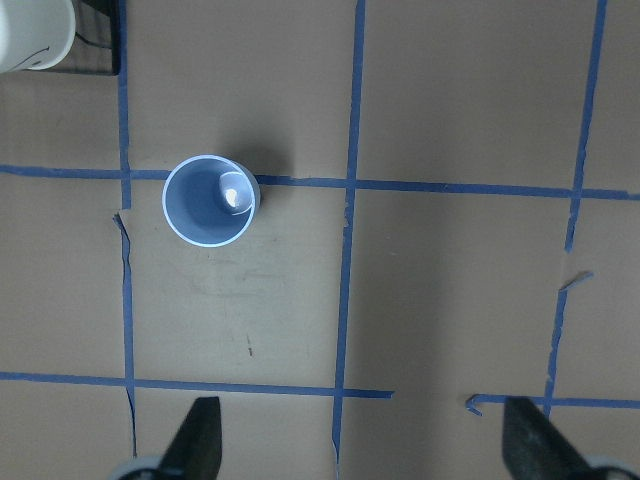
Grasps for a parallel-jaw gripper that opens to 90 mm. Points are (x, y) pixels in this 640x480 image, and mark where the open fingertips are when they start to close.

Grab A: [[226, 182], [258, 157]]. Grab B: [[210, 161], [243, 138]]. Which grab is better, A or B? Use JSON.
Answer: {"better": "A", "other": "blocked"}

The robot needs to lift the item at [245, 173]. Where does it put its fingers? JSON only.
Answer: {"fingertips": [[232, 180], [253, 159]]}

